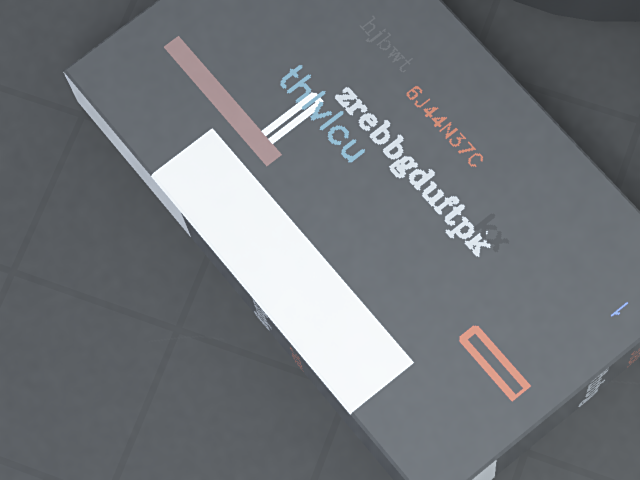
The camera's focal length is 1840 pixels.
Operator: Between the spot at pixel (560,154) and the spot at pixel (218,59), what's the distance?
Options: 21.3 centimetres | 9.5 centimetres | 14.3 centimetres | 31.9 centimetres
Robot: 9.5 centimetres
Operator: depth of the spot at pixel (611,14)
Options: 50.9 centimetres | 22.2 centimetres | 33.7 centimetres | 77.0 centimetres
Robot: 50.9 centimetres
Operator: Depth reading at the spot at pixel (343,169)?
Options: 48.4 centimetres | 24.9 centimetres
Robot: 48.4 centimetres
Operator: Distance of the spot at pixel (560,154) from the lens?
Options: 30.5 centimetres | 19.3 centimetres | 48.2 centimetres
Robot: 48.2 centimetres
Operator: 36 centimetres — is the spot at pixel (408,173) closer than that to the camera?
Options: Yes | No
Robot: No
